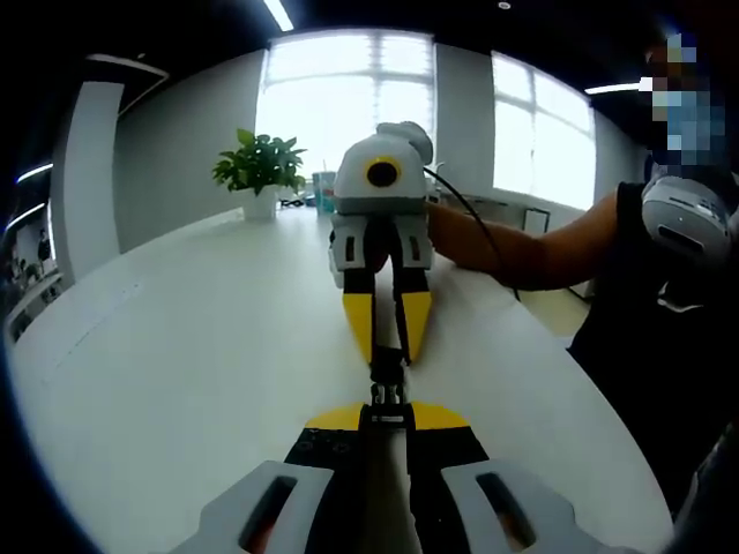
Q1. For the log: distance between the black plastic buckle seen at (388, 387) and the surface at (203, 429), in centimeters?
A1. 12.2 centimeters

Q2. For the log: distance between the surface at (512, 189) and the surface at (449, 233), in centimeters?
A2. 248.9 centimeters

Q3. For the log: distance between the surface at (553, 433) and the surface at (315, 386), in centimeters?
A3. 15.9 centimeters

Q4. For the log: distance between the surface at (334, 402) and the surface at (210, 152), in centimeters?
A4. 276.8 centimeters

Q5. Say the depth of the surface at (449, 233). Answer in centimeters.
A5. 30.6 centimeters

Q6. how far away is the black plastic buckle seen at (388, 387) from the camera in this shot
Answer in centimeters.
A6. 13.7 centimeters

